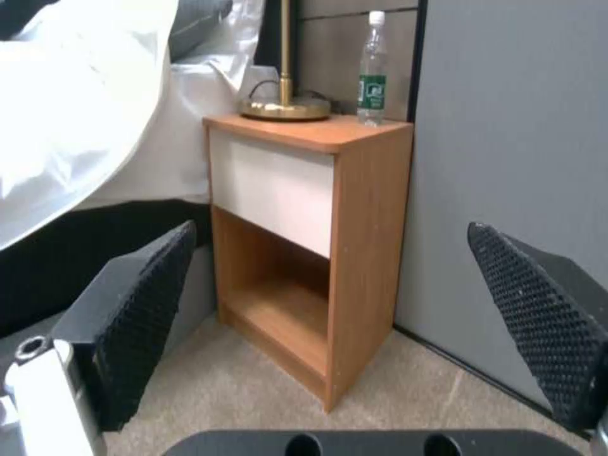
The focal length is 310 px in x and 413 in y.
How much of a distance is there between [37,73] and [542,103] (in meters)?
0.83

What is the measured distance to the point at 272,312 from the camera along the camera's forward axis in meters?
0.83

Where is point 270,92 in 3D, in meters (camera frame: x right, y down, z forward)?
(-0.091, -0.280, 0.854)

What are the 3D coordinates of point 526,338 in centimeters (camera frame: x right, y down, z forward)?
(6.9, 2.6, 9.6)

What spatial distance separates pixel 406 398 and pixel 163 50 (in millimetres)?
734

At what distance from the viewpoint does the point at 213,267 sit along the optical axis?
0.86m

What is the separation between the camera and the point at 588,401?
7.7cm

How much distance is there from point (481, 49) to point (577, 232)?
0.32 meters

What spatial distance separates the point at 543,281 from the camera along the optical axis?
0.290 ft

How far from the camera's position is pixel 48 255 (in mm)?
524

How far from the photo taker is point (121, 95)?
0.50 metres

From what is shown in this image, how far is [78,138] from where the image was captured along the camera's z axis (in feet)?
1.54

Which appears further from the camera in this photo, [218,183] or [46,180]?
[218,183]

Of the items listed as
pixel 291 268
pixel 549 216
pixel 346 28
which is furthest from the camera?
pixel 291 268

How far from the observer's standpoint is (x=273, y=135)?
539 millimetres

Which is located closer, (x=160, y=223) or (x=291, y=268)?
(x=160, y=223)

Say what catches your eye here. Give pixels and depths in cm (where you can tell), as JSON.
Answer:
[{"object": "wooden nightstand", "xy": [297, 209], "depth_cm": 56.1}, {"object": "grey wall panel", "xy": [506, 127], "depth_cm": 60.2}, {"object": "clear bottle", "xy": [372, 70]}]

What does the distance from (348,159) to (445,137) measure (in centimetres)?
30.8
